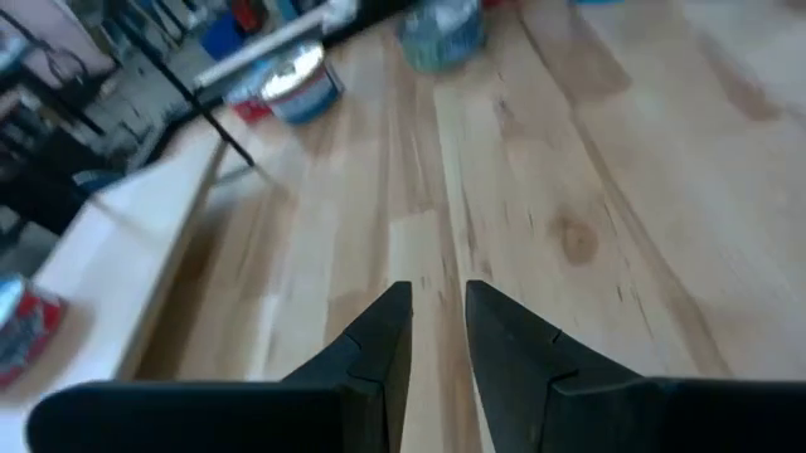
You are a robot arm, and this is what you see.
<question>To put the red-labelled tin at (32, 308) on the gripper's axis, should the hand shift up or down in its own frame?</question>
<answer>For pointing at the red-labelled tin at (32, 308), the required vertical shift in gripper coordinates is down.</answer>
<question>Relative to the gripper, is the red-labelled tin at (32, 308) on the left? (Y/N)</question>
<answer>Y</answer>
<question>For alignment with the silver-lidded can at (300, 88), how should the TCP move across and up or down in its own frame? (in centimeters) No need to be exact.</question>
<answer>In the gripper's own frame, pointing the fingers straight at the silver-lidded can at (300, 88) calls for a shift of 12 centimeters to the left and 5 centimeters up.</answer>
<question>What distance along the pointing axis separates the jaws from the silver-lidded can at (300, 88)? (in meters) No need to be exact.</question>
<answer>The silver-lidded can at (300, 88) is 0.34 meters ahead.</answer>
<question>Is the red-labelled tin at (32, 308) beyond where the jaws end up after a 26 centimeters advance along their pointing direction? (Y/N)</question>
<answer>N</answer>
